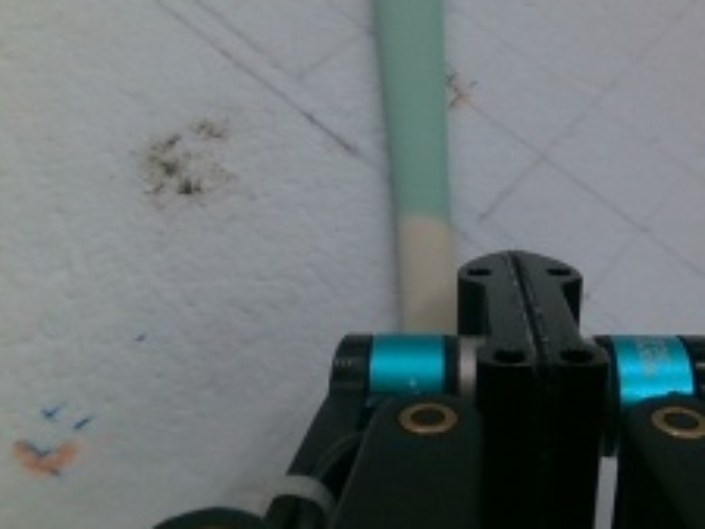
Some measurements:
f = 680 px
please estimate depth for the spot at pixel column 205, row 361 Around 113 mm.
what is distance of the spot at pixel column 327, row 298 to the camera Around 118 mm.
Which has the lower depth value, the spot at pixel column 618, row 123 or the spot at pixel column 415, row 295? The spot at pixel column 415, row 295.
Estimate the camera's range to the spot at pixel column 186, row 61. Around 143 mm.
What's the depth of the spot at pixel column 126, row 280 in this frame? Around 120 mm.
Distance of the spot at pixel column 339, row 117 from the lens? Around 137 mm.
